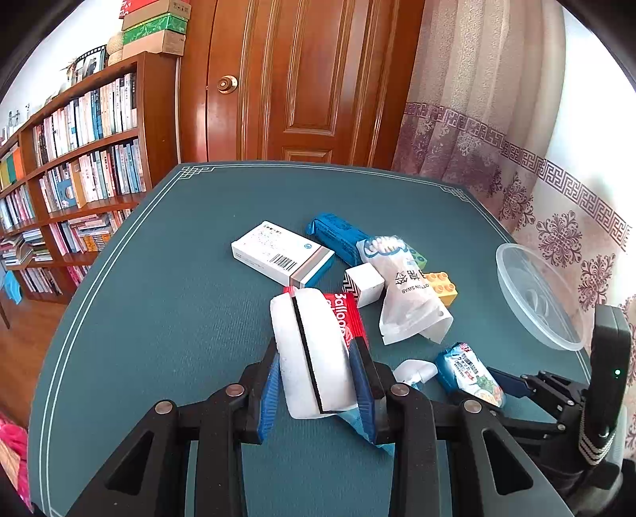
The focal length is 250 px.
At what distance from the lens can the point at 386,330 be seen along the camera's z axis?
0.697 feet

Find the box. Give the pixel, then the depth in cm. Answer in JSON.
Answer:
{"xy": [278, 255], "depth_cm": 25.9}

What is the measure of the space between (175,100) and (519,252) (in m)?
1.114

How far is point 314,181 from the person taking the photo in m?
0.451

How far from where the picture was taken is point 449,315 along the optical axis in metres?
0.192

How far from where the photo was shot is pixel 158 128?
55.8 cm

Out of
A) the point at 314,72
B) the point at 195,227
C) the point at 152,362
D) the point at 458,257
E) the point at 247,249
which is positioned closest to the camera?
the point at 152,362

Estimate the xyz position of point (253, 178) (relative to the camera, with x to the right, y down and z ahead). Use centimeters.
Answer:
(-12.9, -19.9, 44.0)

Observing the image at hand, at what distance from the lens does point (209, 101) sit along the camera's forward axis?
635 mm

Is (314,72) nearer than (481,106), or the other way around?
(481,106)

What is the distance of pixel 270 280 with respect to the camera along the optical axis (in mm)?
259

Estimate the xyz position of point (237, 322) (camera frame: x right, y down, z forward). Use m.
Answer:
(-0.077, 0.040, 0.217)

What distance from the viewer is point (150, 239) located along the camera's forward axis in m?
0.284

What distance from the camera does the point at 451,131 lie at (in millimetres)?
474

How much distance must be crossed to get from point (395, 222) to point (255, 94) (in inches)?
27.75

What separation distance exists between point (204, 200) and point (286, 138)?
0.576m

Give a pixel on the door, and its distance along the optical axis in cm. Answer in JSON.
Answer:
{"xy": [302, 80], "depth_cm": 63.9}

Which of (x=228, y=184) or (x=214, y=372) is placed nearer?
(x=214, y=372)

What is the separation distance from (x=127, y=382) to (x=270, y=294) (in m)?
0.169
